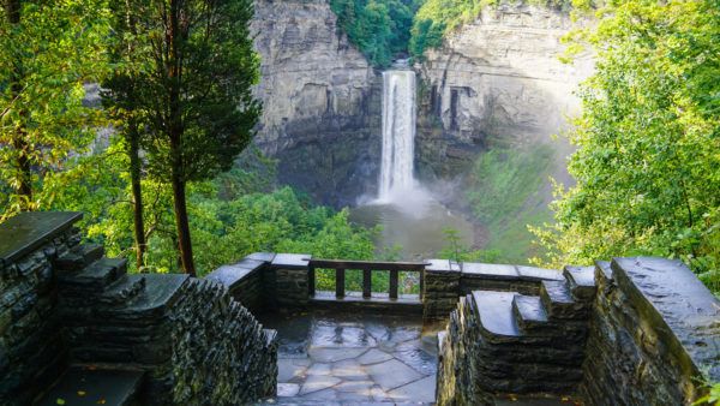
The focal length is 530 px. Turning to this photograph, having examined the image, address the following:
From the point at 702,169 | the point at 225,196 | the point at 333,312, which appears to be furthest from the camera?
the point at 225,196

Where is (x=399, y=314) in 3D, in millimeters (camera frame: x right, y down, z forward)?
(635, 1808, 8648)

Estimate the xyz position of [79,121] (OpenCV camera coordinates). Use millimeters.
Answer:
(-3778, -1092, 7160)

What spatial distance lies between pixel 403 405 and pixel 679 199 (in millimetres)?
4730

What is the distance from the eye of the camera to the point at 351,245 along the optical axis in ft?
53.9

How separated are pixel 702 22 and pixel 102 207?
11.3 meters

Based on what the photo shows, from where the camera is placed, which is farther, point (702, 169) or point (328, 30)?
point (328, 30)

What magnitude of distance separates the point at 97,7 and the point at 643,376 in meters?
7.02

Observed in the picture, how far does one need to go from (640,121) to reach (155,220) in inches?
367

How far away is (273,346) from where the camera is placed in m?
6.54

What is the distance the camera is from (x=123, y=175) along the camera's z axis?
1021 centimetres

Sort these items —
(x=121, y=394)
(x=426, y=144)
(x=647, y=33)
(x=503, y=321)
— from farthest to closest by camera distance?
(x=426, y=144) > (x=647, y=33) > (x=503, y=321) > (x=121, y=394)

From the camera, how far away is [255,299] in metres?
8.19

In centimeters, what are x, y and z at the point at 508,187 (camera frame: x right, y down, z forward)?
(913, -92, 3272)

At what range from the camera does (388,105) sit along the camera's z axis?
1431 inches

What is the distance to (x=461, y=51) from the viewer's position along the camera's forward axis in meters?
34.7

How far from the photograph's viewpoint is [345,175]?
38156 mm

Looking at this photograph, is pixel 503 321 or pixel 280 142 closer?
pixel 503 321

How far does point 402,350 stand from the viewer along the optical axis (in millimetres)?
7684

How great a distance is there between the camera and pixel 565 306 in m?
3.82

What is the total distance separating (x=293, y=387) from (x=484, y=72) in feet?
102

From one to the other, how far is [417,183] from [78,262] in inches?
1390

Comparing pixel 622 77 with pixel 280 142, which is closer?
pixel 622 77
